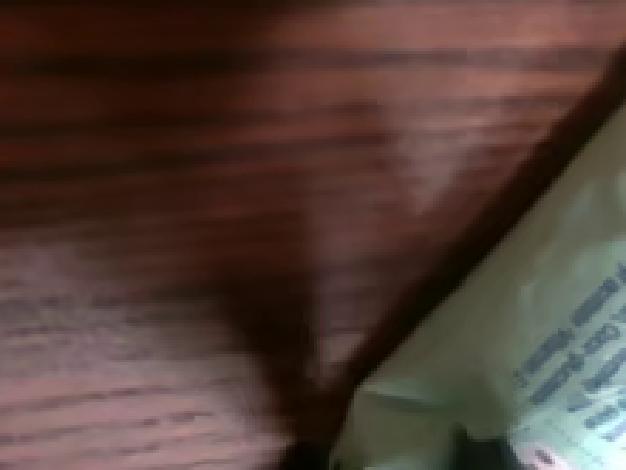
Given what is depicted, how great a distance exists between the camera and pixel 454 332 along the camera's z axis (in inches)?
3.56

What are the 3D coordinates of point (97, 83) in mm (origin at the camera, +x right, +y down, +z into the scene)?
(-18, -13, 76)

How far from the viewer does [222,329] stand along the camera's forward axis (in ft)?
0.307

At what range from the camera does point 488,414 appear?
0.296ft

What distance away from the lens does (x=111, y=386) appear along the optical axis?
0.096m

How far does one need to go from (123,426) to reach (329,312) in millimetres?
25

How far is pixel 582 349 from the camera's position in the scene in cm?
8.5

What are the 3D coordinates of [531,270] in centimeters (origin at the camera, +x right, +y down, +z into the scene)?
(2.0, 0.3, 8.5)

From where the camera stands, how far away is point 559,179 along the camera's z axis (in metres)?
0.086

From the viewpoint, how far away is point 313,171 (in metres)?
0.084

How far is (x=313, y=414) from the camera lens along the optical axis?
0.336ft

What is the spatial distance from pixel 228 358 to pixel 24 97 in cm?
3.4

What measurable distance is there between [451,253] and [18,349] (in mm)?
43

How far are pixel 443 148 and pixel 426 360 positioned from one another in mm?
22

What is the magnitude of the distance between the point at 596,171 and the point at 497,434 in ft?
0.091

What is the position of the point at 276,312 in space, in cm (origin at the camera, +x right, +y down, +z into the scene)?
(-0.4, 0.8, 9.3)

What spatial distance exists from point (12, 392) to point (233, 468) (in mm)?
26

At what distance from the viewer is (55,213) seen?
83 mm
